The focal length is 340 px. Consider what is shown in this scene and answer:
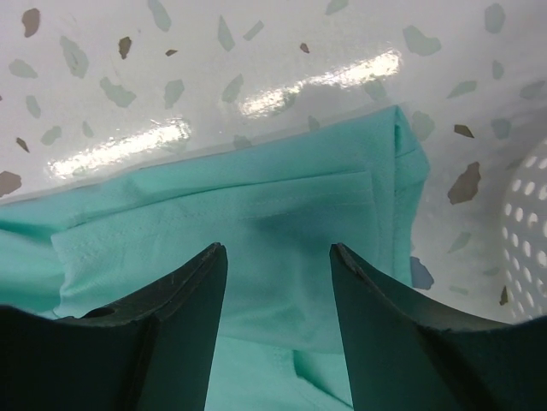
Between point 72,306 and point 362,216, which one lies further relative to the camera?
point 72,306

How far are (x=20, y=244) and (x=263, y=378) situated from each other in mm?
160

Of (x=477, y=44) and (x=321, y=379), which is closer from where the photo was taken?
(x=477, y=44)

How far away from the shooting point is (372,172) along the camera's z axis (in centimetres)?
15.6

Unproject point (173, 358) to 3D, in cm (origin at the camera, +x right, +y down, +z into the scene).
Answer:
(-2.5, 3.4, 7.8)

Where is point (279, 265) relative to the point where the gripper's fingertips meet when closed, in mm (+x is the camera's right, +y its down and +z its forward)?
(1, 10, 24)

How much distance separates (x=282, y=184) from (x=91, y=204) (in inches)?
4.06

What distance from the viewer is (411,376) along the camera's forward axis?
0.201 ft

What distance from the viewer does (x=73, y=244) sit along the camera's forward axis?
178 mm

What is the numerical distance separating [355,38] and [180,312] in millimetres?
140

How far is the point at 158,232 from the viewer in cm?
17.4

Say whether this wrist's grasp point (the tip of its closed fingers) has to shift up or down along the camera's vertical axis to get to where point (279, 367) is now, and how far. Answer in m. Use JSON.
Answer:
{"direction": "down", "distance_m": 0.077}

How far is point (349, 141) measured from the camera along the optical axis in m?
0.156

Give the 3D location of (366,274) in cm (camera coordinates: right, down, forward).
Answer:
(2.7, 2.0, 10.5)

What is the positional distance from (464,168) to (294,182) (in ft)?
0.281

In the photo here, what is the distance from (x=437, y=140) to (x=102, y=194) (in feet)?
0.569

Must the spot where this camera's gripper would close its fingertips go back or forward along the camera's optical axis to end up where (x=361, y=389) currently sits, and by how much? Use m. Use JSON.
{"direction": "back", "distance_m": 0.055}

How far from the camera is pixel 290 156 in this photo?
160 millimetres

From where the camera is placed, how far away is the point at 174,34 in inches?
6.34

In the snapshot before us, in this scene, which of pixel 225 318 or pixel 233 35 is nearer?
pixel 233 35

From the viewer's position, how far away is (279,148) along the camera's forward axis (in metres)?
0.162

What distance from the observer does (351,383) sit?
110 millimetres

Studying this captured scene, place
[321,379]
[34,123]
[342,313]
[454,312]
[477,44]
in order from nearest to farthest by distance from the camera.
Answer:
1. [454,312]
2. [342,313]
3. [477,44]
4. [34,123]
5. [321,379]

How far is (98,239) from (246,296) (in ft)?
0.275

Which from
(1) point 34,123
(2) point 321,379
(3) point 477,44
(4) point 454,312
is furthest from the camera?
(2) point 321,379

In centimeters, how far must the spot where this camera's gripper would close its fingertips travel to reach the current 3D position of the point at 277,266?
2.7

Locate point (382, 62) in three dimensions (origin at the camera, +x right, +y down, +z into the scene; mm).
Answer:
(48, -69, 157)
